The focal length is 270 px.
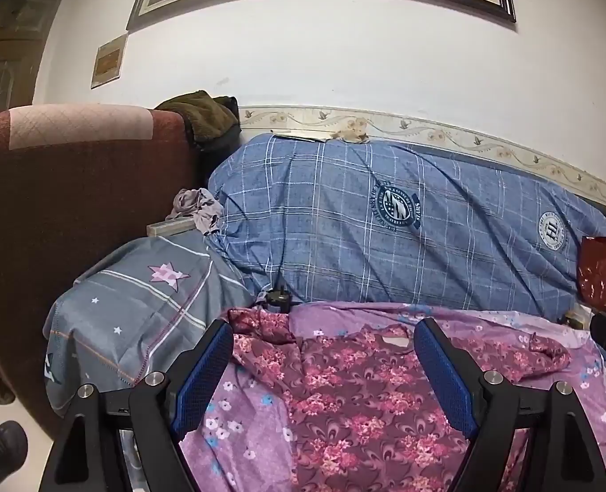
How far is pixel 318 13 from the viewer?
789 mm

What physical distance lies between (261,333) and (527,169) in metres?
1.121

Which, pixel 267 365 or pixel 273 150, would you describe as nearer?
pixel 267 365

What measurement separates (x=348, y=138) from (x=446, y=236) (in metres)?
0.427

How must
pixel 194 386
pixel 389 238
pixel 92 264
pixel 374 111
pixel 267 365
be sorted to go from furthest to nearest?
1. pixel 374 111
2. pixel 389 238
3. pixel 92 264
4. pixel 267 365
5. pixel 194 386

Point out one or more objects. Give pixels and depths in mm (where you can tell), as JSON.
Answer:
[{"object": "rolled blue checked duvet", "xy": [408, 220], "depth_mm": 681}, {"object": "grey star-print pillow", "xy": [142, 314], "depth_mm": 431}, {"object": "purple flowered bedsheet", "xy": [249, 447], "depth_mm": 314}, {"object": "brown headboard", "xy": [53, 194]}]

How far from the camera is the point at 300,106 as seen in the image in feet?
3.037

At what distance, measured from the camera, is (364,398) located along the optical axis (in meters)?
0.410

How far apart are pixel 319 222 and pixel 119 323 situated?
1.762 ft

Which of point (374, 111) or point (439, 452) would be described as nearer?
point (439, 452)

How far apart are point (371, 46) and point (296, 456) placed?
1.191m

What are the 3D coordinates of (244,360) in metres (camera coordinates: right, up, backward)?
(-0.092, -0.177, -0.391)

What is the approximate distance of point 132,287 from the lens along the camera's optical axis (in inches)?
18.80

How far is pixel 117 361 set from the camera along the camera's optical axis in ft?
1.078

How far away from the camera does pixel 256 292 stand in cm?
72.9

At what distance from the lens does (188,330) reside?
0.472m

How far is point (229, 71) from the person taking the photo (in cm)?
93.1

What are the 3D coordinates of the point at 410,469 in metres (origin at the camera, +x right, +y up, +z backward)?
(0.147, -0.323, -0.271)
